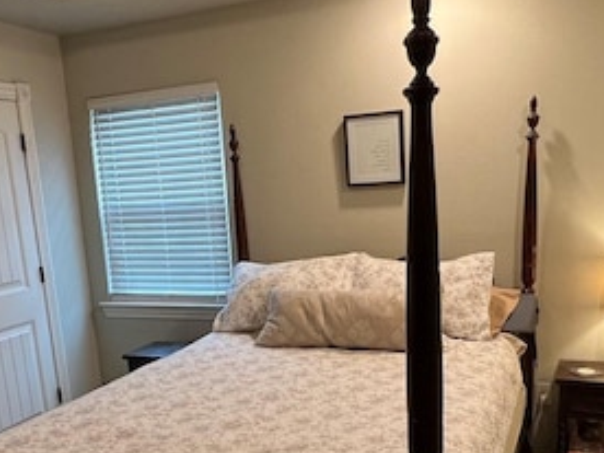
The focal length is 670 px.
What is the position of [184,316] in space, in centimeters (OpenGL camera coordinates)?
(-72, -56, -405)

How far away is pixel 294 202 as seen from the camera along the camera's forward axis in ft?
12.1

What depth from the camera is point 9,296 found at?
3700 millimetres

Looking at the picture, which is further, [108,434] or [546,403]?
[546,403]

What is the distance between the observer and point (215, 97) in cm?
385

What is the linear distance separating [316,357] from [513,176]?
1316 millimetres

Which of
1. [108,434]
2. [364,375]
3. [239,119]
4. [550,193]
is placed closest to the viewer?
[108,434]

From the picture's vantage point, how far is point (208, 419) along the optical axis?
2049mm

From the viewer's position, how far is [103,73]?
4.15 metres

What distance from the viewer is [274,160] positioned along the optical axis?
3725 millimetres

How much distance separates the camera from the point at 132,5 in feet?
12.1

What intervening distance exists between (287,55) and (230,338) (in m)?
1.51

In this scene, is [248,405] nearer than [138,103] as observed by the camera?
Yes

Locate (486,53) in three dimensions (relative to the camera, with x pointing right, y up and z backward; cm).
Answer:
(85, 77, -327)

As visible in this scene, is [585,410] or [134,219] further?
[134,219]

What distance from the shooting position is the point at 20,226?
3.82 m

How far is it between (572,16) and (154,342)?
9.43 ft

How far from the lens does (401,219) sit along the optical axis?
3470 millimetres

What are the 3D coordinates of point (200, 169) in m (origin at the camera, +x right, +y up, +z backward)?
(-0.59, 0.31, -3.97)

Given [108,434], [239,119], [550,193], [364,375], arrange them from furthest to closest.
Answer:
[239,119]
[550,193]
[364,375]
[108,434]

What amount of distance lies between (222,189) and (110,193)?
0.79m

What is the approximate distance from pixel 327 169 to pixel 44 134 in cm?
172

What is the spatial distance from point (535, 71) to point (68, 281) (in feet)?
9.44
